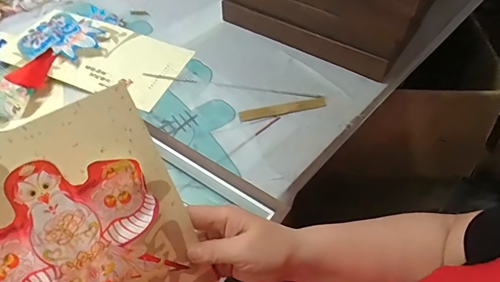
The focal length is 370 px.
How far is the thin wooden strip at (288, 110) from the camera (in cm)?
58.6
